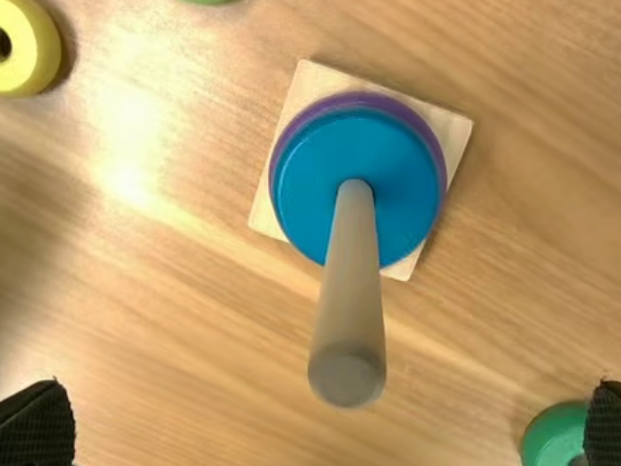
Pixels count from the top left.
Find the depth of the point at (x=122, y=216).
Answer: about 29 cm
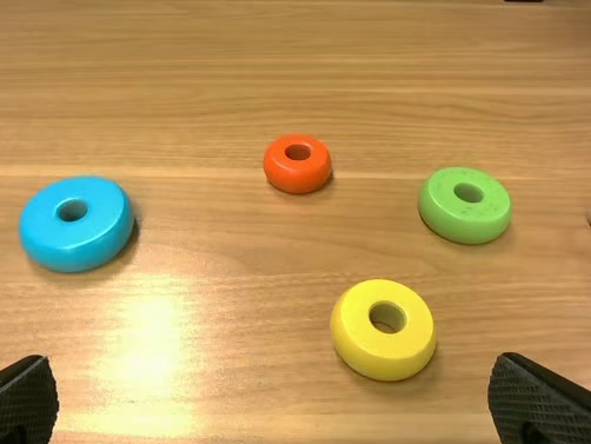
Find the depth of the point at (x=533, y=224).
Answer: about 29 cm
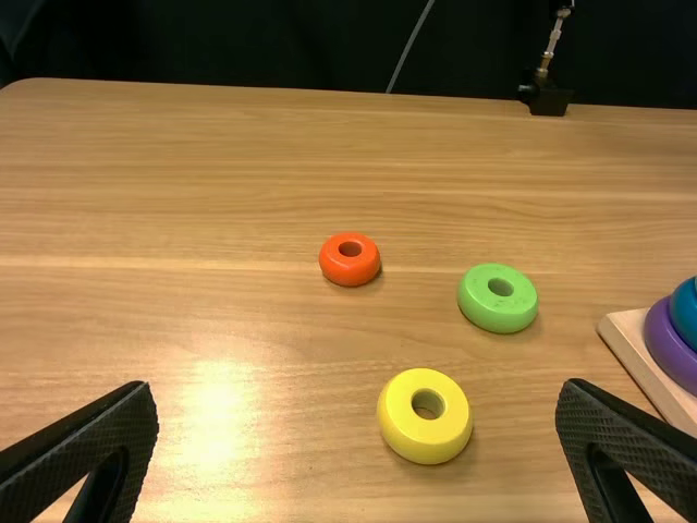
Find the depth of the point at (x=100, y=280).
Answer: about 29 cm
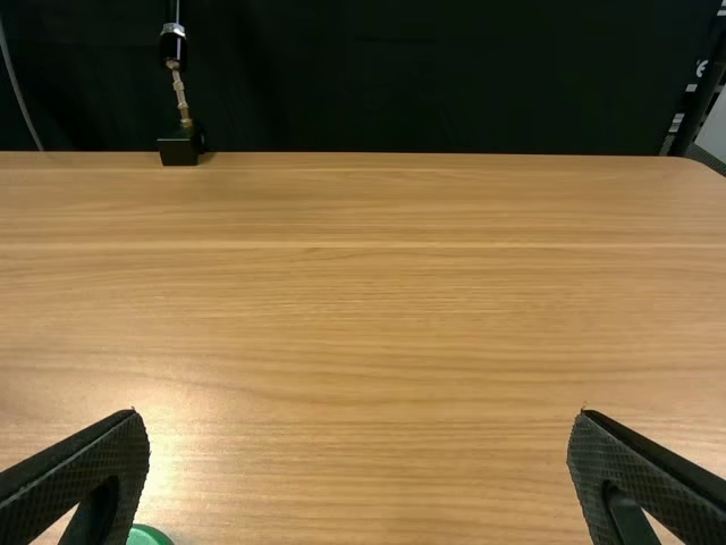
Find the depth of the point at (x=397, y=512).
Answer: about 22 cm
